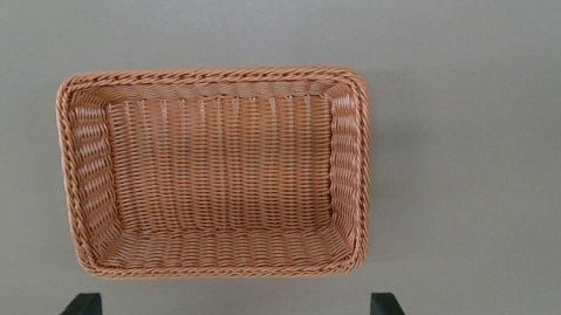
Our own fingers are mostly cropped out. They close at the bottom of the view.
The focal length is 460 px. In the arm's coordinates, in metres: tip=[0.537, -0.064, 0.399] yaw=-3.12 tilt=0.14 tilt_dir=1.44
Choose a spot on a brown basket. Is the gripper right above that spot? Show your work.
Brown basket: pixel (204, 172)
Where the gripper would land: (263, 110)
Error right in the picture ≈ -0.076 m
Error up in the picture ≈ -0.076 m
Picture right, in the arm's axes = (cos(yaw), sin(yaw)) = (cos(-3.12), sin(-3.12)) = (-1.000, -0.022)
Picture up, in the arm's axes = (-sin(yaw), cos(yaw)) = (0.022, -1.000)
Move = error right × picture right + error up × picture up = -0.076 × (-1.000, -0.022) + (-0.076) × (0.022, -1.000) = (0.074, 0.078) m
New position = tip + move = (0.537, -0.064) + (0.074, 0.078) = (0.611, 0.014) m
Length of the move = √(0.074² + 0.078²) = 0.108 m
Lined up (within 0.02 m)? 0.108 ≥ 0.02, so no
